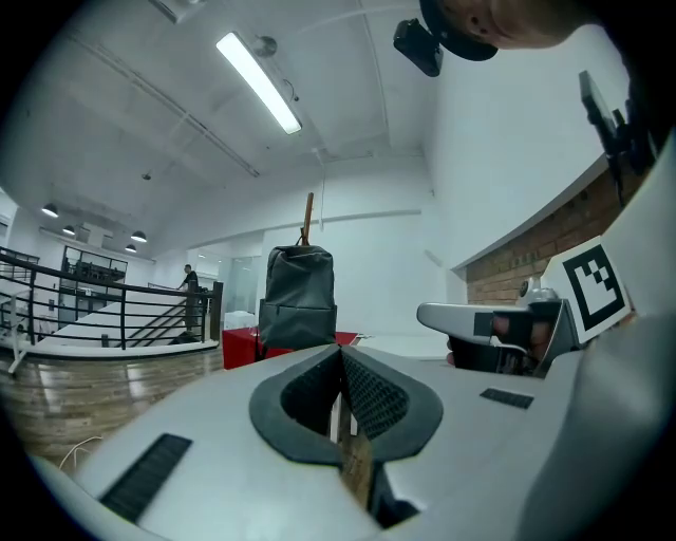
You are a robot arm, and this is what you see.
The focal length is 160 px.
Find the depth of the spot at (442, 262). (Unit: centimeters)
151.9 cm or so.

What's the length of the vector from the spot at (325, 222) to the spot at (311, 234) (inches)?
About 10.0 in apart.

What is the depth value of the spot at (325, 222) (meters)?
About 2.068 m.

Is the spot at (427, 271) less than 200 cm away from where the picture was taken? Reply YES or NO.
YES

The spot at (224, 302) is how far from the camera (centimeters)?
The depth is 391.1 cm.

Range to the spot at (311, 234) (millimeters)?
Roughly 2110 mm from the viewpoint.

